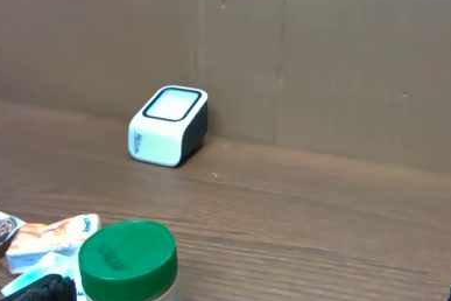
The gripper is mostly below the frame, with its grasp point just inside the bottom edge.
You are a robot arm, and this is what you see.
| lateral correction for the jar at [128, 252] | left |
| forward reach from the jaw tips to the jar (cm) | 13.7 |
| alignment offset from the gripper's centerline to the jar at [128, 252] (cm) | left: 9.8 and down: 9.7 |
